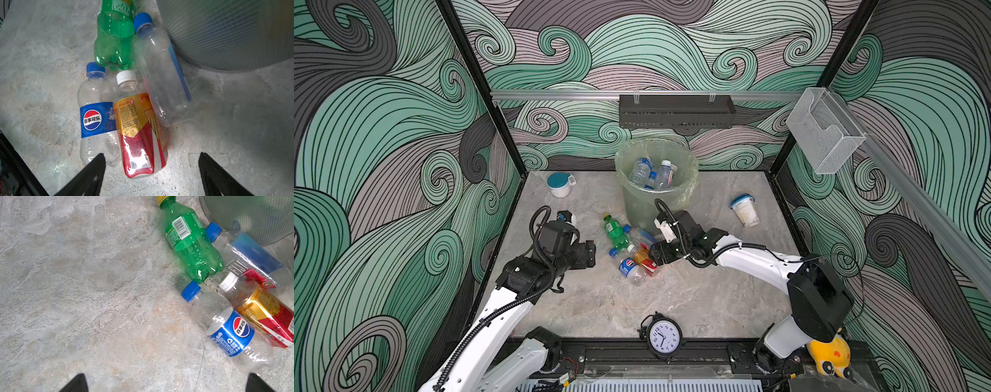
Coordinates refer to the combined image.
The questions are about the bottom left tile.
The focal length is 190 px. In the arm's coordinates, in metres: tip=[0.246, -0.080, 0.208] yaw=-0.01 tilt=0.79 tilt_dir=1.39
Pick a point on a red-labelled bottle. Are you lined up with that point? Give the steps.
Red-labelled bottle: pixel (267, 317)
Going straight down, the gripper lands at: (141, 352)
Offset right in the picture ~ 0.181 m
Offset up in the picture ~ 0.047 m
Picture right, in the arm's axes = (cos(yaw), sin(yaw)) = (cos(-0.01), sin(-0.01)) = (1.000, -0.010)
Picture up, in the arm's axes = (-sin(yaw), cos(yaw)) = (0.010, 1.000)
Move = offset right * picture right + offset up * picture up = 0.181 * (1.000, -0.010) + 0.047 * (0.010, 1.000) = (0.181, 0.045) m
Goal = tip + move = (0.246, -0.080) + (0.181, 0.045) = (0.427, -0.035) m
Distance to move = sqrt(0.181**2 + 0.045**2) = 0.187 m
Lined up (within 0.02 m)? 0.187 >= 0.02, so no
